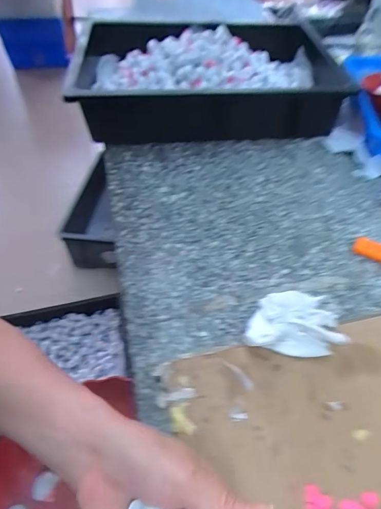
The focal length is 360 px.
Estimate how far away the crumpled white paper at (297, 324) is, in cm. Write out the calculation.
Edges: (249, 318), (349, 341)
True size ≈ 10.6 cm
Size in the image = sqrt((349 - 249)^2 + (341 - 318)^2) = 103 px
Distance = focal length * true size / size in the image = 360 * 10.6 / 103 = 37.0 cm
